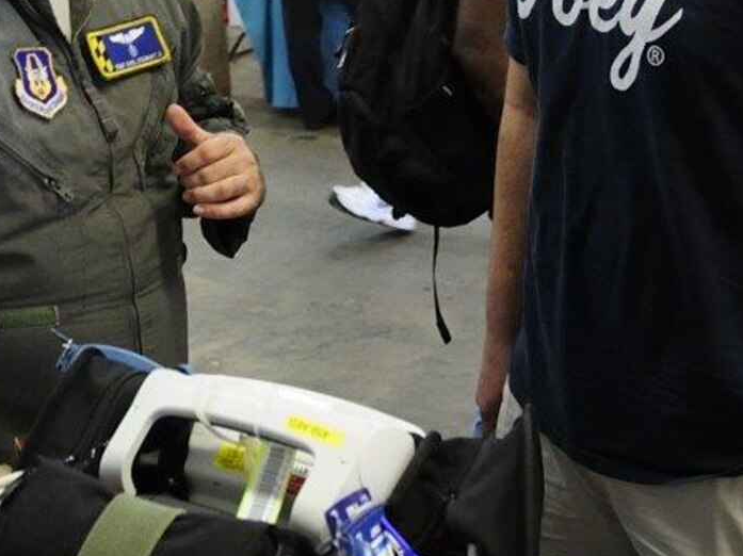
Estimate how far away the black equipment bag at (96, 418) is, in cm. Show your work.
Opposite edges: (130, 351), (80, 471)
Actual size: about 9.6 cm
Size in the image = sqrt((130 - 80)^2 + (471 - 351)^2) = 130 px
Focal length: about 1490 px
Depth = focal length * actual size / size in the image = 1490 * 9.6 / 130 = 110.0 cm
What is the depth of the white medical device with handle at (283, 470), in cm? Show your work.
Opposite edges: (126, 411), (395, 491)
Actual size: about 19.4 cm
Size in the image = sqrt((395 - 126)^2 + (491 - 411)^2) = 281 px
Depth = focal length * actual size / size in the image = 1490 * 19.4 / 281 = 102.9 cm
